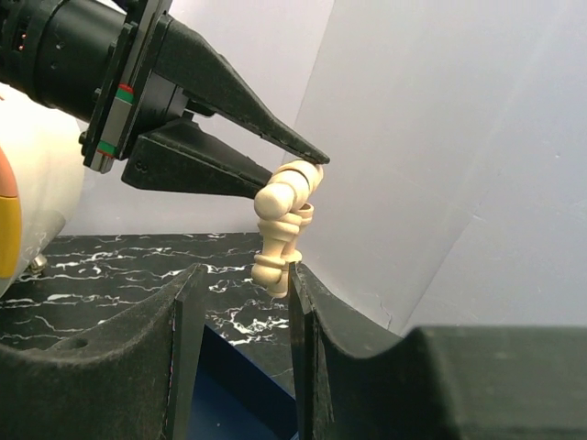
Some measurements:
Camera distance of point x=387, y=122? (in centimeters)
Around 65.3cm

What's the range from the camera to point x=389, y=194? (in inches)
Around 25.6in

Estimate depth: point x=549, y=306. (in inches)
Around 18.8in

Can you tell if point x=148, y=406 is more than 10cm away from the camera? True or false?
False

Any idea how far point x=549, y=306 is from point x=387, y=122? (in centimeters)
Around 34.4cm

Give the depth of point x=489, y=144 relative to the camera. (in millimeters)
Around 533mm

